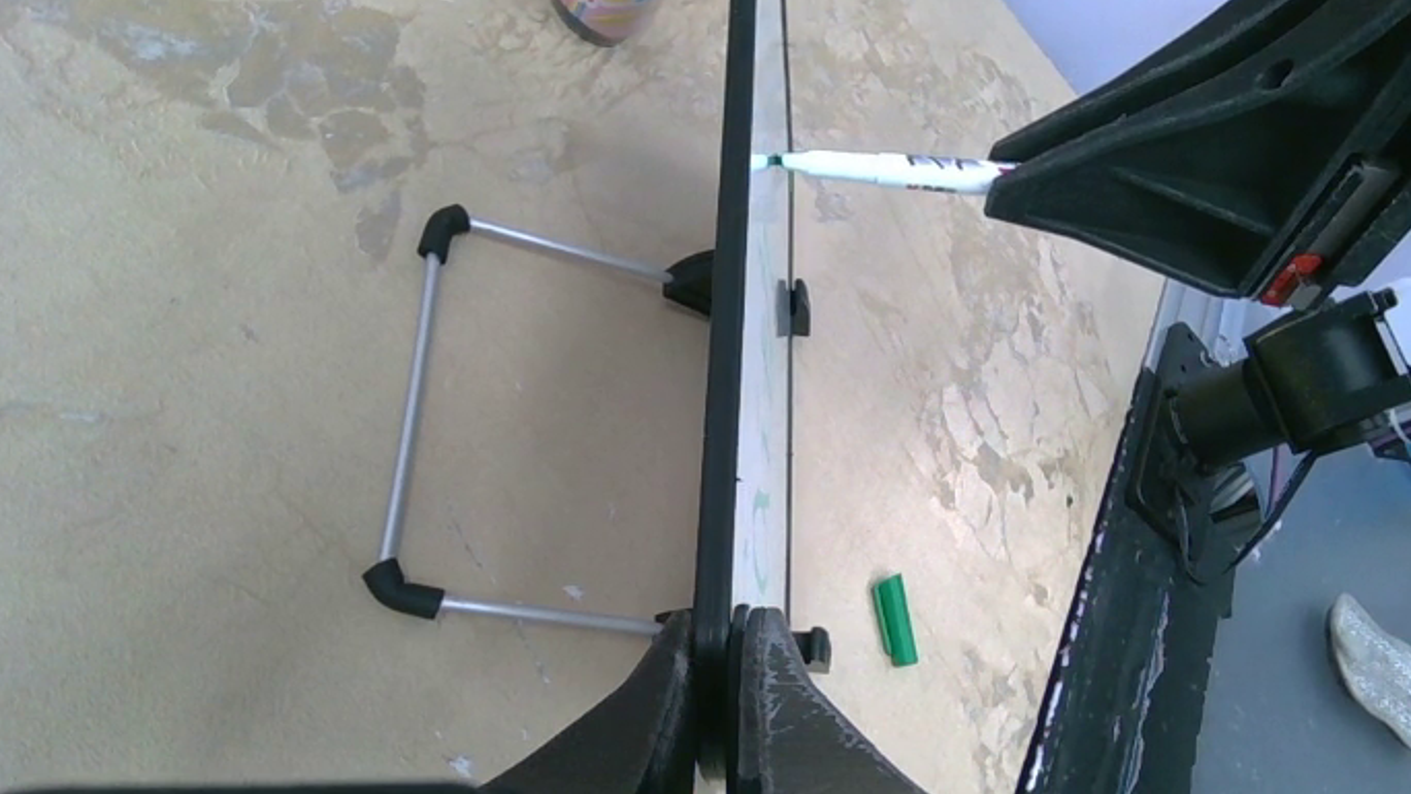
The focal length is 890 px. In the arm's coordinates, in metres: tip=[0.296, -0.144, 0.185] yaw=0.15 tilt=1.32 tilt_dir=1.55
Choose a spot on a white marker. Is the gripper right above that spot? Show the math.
White marker: pixel (945, 174)
Going straight down, the gripper lands at: (450, 754)
Offset right in the picture ≈ 0.078 m
Offset up in the picture ≈ 0.154 m
Picture right, in the arm's axes = (cos(yaw), sin(yaw)) = (cos(0.15), sin(0.15)) = (0.989, 0.149)
Picture up, in the arm's axes = (-sin(yaw), cos(yaw)) = (-0.149, 0.989)
Move = offset right × picture right + offset up × picture up = 0.078 × (0.989, 0.149) + 0.154 × (-0.149, 0.989) = (0.054, 0.164) m
Goal = tip + move = (0.296, -0.144) + (0.054, 0.164) = (0.350, 0.020) m
Length of the move = √(0.054² + 0.164²) = 0.173 m
Lined up (within 0.02 m)? 0.173 ≥ 0.02, so no
